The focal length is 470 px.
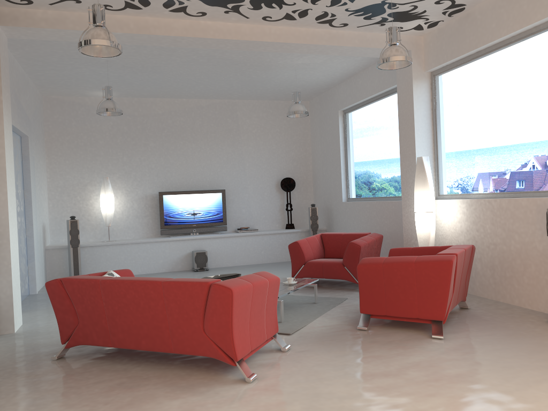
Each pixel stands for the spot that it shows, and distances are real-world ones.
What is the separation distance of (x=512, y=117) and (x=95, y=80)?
6.53m

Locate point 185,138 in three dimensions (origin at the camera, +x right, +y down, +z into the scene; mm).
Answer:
(-1852, -1405, 9926)

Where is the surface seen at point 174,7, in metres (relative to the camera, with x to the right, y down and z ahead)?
(-1.11, -2.21, 5.29)

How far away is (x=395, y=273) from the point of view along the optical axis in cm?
448

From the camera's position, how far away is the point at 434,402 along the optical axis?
116 inches

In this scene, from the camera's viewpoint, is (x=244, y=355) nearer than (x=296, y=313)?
Yes

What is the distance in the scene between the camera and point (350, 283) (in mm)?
7075

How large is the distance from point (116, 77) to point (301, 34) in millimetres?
3597

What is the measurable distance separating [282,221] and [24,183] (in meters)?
5.21

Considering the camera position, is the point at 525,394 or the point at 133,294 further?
the point at 133,294

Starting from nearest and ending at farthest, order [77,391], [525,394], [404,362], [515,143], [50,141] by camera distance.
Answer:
1. [525,394]
2. [77,391]
3. [404,362]
4. [515,143]
5. [50,141]

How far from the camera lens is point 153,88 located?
889 centimetres

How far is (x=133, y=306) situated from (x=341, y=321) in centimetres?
223

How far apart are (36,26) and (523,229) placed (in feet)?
18.8

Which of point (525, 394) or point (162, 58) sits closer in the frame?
point (525, 394)

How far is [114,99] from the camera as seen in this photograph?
9506 millimetres

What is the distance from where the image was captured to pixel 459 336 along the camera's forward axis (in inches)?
168

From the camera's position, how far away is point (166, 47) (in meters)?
6.65

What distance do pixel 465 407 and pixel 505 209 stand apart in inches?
124

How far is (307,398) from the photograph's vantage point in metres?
3.10

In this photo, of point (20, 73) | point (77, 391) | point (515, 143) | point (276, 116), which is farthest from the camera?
point (276, 116)

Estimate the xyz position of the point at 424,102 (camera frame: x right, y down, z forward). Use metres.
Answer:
(2.11, -1.45, 6.67)

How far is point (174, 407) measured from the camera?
3052 millimetres
